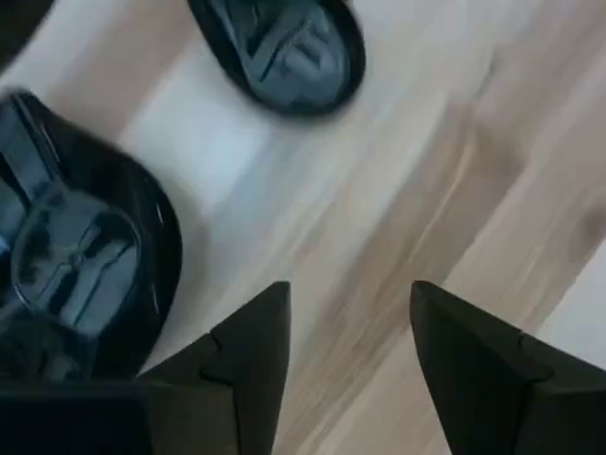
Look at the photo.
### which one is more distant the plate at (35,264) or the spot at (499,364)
the plate at (35,264)

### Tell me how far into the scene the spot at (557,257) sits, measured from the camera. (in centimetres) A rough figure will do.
17cm

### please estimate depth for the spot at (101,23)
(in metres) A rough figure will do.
0.17m

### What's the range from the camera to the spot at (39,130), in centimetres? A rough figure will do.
14cm

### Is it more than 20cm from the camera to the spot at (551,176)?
no

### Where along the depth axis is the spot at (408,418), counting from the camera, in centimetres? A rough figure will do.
17cm

